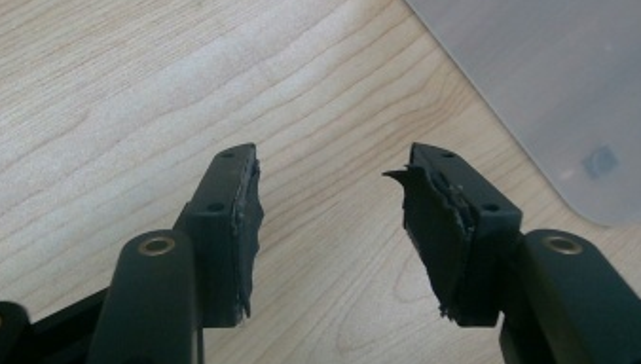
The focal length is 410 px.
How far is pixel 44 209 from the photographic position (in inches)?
5.83

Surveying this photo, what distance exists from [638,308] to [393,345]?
0.363 feet

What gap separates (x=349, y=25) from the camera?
18.6 centimetres

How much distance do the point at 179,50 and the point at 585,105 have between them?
18.7 centimetres

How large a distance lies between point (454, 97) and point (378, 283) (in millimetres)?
90

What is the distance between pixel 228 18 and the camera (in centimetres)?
17.7

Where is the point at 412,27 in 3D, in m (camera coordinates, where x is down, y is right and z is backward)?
(-0.071, 0.042, -0.192)

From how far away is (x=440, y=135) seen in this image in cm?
18.2

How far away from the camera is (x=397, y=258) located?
0.167 m

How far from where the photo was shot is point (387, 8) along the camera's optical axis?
19.1 cm

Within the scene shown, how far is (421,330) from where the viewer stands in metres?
0.163

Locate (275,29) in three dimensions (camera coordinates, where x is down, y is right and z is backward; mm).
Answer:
(-67, -20, -179)

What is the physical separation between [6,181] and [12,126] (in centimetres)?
2.2

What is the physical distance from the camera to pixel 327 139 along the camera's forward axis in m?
0.173

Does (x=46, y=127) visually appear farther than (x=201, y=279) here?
Yes

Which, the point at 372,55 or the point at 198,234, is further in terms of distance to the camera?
the point at 372,55

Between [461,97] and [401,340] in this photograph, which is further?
[461,97]
